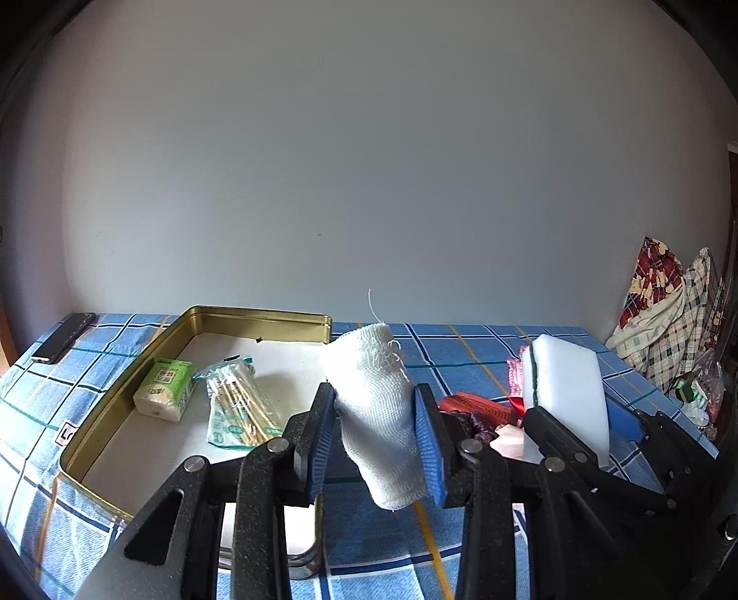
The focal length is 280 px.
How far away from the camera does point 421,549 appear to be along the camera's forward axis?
0.469 ft

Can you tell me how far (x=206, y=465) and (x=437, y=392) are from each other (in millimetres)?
283

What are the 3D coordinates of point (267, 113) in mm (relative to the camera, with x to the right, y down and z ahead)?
(-143, -281, 297)

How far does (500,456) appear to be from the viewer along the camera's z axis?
0.070 metres

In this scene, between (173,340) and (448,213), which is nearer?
(173,340)

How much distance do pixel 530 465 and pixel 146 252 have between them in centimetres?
50.7

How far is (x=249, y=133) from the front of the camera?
0.304m

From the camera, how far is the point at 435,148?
360 mm

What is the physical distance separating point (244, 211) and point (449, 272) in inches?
13.05

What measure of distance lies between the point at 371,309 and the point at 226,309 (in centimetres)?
22.2

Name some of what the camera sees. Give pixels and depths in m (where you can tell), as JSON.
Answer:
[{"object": "gold tin", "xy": [258, 319], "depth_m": 0.346}, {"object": "green tissue pack", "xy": [164, 390], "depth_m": 0.201}, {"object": "dark phone", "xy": [62, 339]}, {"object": "white gauze roll", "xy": [378, 406], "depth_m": 0.106}]

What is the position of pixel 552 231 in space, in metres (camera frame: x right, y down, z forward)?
(0.352, -0.168, 0.454)

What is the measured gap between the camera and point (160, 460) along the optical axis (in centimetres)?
16.1

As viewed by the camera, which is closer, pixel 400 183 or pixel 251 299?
pixel 400 183

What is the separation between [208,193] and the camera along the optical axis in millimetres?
327

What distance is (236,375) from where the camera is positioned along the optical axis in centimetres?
24.1

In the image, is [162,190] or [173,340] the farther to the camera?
[162,190]

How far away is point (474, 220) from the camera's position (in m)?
0.420
